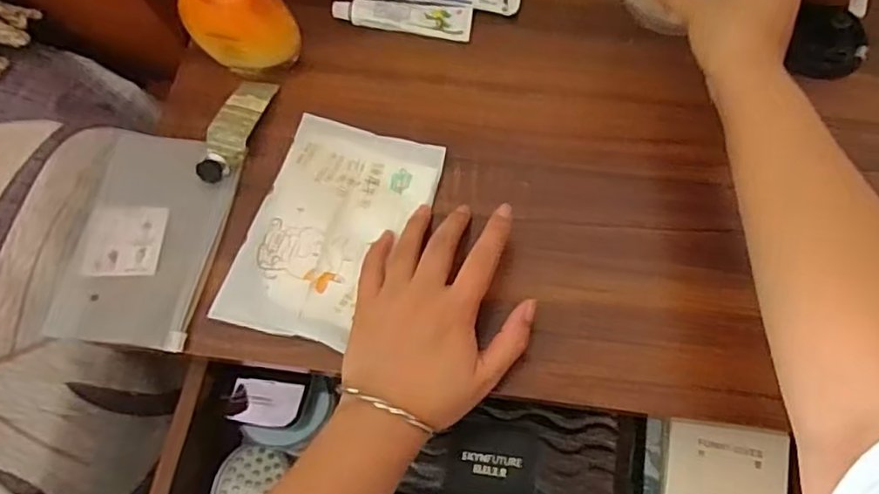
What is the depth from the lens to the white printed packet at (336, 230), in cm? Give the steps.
Edges: (377, 134), (281, 336)
Real size parallel to the image plane ≈ 14.8 cm
Apparent size = sqrt((377 - 281)^2 + (336 - 134)^2) = 224 px
Focal length ≈ 630 px
Distance from the camera = focal length * real size / apparent size = 630 * 14.8 / 224 = 41.6 cm
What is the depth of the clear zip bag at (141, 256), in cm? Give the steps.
Edges: (179, 139), (110, 344)
Real size parallel to the image plane ≈ 14.6 cm
Apparent size = sqrt((179 - 110)^2 + (344 - 139)^2) = 216 px
Distance from the camera = focal length * real size / apparent size = 630 * 14.6 / 216 = 42.6 cm
